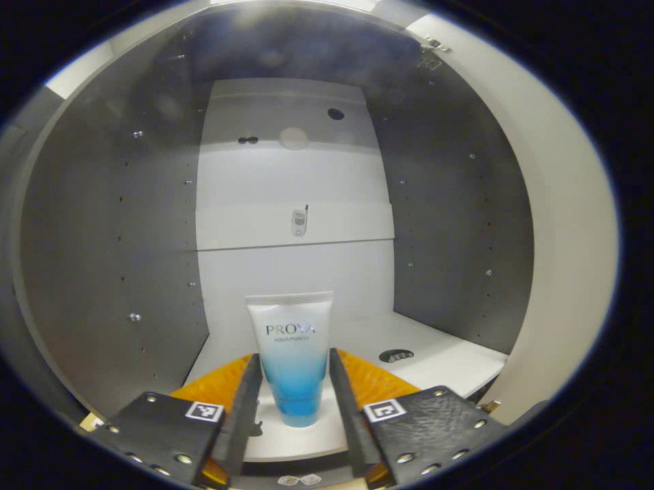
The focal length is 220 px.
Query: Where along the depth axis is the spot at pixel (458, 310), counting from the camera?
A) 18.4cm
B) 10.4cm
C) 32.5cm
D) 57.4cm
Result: B)
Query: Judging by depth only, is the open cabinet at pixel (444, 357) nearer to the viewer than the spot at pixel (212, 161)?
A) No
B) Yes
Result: B)
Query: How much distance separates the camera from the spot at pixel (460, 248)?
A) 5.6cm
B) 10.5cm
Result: B)
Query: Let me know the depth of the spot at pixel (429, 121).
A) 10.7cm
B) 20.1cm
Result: A)
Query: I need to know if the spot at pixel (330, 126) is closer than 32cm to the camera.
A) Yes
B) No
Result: A)
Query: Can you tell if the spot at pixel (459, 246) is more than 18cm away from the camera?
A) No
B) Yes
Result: A)
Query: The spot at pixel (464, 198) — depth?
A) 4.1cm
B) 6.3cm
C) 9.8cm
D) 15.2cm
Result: C)
